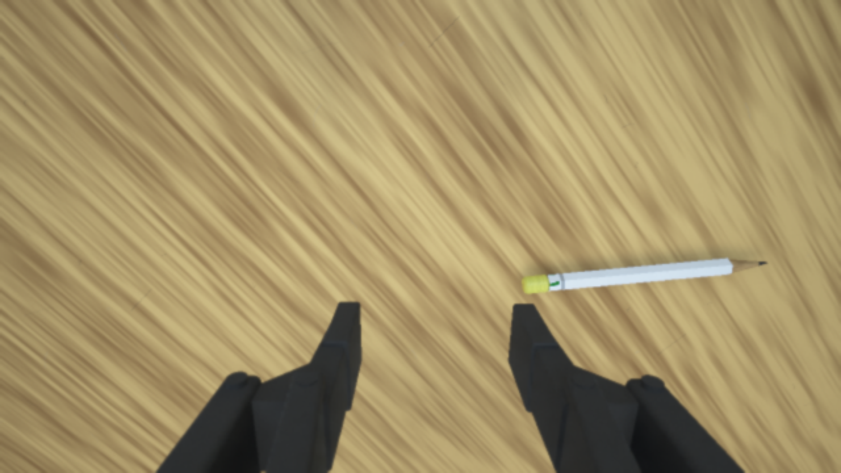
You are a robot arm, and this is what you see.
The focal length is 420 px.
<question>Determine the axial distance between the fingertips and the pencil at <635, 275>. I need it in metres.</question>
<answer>I'd say 0.058 metres.</answer>
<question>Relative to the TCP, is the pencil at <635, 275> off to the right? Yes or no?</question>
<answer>yes</answer>
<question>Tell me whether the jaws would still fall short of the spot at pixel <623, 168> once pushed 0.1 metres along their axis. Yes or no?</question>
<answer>no</answer>
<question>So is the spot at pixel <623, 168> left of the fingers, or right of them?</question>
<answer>I'm going with right.</answer>
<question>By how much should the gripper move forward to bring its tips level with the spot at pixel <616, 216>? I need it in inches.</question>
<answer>About 2.6 inches along the axis.</answer>
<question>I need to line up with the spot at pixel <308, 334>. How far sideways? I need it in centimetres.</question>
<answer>Just about 6.0 centimetres left.</answer>
